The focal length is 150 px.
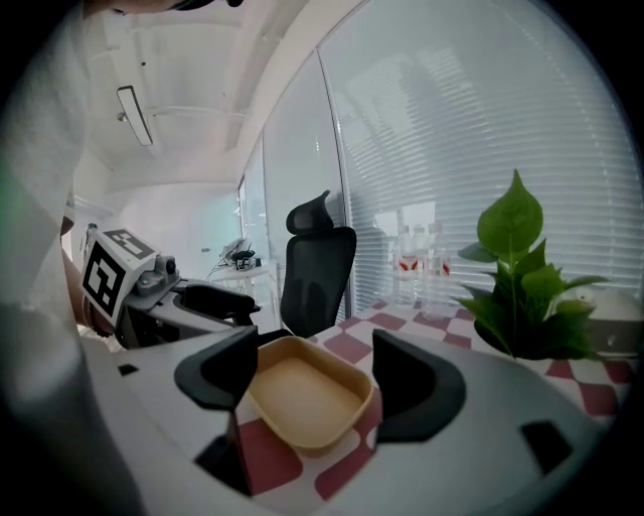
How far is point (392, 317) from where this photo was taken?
348 mm

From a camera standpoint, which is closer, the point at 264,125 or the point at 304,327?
the point at 304,327

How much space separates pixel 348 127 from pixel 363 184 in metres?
0.294

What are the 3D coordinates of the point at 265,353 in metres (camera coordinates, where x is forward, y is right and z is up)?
(0.206, -0.079, -0.150)

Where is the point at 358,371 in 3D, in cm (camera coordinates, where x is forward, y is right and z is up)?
(15.1, 5.1, -13.6)

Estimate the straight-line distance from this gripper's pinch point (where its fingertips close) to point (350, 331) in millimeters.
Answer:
263

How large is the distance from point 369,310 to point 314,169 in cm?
77.9

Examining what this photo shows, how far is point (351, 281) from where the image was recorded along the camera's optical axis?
2.253 ft

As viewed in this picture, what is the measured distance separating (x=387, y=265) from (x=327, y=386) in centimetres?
47.9

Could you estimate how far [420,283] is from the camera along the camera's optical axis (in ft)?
1.131

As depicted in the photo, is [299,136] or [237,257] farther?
[237,257]

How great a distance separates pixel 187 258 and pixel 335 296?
3204mm

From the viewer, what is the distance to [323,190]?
0.769 metres

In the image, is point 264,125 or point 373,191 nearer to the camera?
point 373,191

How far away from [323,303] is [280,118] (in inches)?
59.69

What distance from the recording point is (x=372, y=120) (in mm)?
463

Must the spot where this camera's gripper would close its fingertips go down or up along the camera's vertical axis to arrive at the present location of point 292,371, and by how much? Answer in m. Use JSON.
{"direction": "down", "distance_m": 0.124}

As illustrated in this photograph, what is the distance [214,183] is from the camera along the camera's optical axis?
2.672 metres

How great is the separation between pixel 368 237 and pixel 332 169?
15.11 inches

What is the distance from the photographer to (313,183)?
83.2cm

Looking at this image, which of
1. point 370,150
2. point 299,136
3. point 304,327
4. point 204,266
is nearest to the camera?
point 370,150

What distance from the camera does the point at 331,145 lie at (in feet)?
2.175

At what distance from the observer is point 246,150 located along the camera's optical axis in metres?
2.013

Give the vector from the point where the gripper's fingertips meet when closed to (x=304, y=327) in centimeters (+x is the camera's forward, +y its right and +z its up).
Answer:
(58.3, -4.9, -28.7)

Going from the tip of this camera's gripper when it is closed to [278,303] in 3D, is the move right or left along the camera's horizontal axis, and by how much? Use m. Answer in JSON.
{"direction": "left", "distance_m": 0.231}

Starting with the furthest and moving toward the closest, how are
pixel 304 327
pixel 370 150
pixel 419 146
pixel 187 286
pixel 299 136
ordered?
pixel 299 136, pixel 304 327, pixel 370 150, pixel 419 146, pixel 187 286

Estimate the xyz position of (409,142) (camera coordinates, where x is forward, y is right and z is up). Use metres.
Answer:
(0.389, 0.309, 0.377)
